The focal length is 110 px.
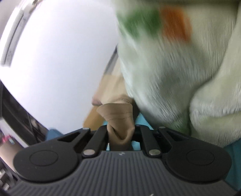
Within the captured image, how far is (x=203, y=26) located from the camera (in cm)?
7.1

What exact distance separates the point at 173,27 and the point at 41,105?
4.775 feet

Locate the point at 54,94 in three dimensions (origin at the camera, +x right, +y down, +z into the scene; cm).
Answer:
(-73.9, 1.8, 105.4)

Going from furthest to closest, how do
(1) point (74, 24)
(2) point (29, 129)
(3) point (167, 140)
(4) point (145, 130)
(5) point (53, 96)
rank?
1. (2) point (29, 129)
2. (5) point (53, 96)
3. (1) point (74, 24)
4. (4) point (145, 130)
5. (3) point (167, 140)

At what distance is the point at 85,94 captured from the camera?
1.032m

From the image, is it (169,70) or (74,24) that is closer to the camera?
(169,70)

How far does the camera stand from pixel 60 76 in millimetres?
1004

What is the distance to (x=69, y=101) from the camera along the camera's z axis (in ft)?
3.487

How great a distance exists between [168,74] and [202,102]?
5.3 centimetres

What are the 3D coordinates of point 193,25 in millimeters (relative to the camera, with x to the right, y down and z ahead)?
(69, -65, 76)

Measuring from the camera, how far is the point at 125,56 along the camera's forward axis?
5.52 inches

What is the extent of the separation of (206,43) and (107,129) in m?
0.124

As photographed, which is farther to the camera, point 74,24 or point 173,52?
point 74,24

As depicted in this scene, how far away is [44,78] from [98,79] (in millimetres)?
643

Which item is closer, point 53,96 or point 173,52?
point 173,52

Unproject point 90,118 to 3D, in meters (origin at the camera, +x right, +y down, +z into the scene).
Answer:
(-0.279, 0.226, 0.942)

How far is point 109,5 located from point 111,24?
0.710 ft

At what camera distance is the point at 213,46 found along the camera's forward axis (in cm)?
7.3

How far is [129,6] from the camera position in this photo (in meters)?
0.093

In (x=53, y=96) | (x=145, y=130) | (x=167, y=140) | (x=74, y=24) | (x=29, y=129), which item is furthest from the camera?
(x=29, y=129)

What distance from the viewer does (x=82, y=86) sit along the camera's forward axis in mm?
1016

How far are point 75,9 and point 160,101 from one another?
1.232 meters

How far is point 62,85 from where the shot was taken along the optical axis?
1025 mm
